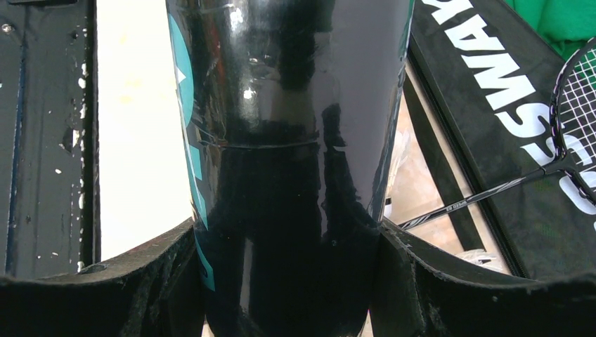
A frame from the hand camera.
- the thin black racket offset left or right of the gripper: Right by 27.9 centimetres.
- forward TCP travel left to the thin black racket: 17.0 centimetres.
